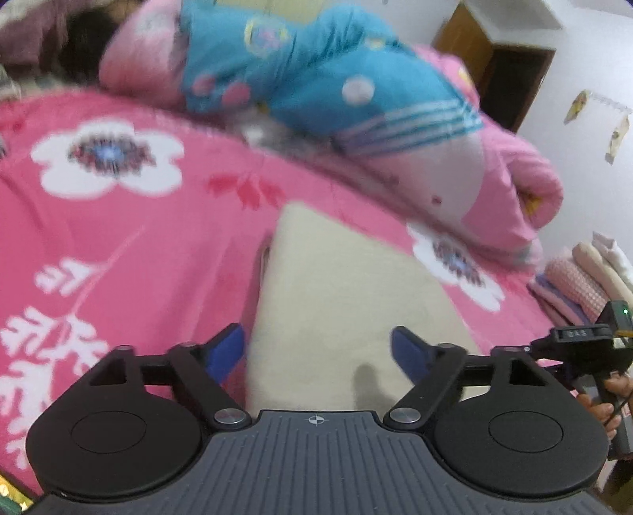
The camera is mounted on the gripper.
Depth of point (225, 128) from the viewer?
553 millimeters.
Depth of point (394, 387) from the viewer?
155 millimeters.
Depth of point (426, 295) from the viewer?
273 millimeters.
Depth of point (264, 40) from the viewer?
475 millimeters.
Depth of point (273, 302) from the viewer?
175 millimeters.
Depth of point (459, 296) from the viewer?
408 millimeters.
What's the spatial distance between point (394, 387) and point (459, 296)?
Somewhere around 305 millimeters.
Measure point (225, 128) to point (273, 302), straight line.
509 millimeters
